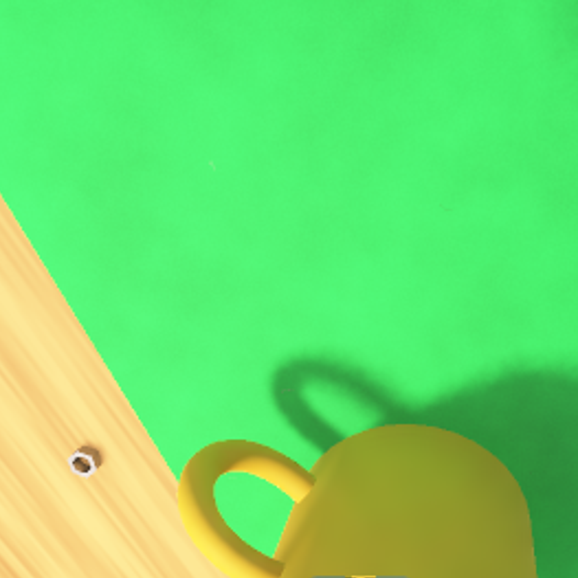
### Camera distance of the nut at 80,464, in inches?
10.8 in

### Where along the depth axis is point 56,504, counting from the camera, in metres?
0.286 m

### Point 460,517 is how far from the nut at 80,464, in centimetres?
14.7 cm

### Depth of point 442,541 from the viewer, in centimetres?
18.2 cm

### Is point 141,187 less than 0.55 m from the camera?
Yep

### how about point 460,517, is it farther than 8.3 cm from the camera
Yep

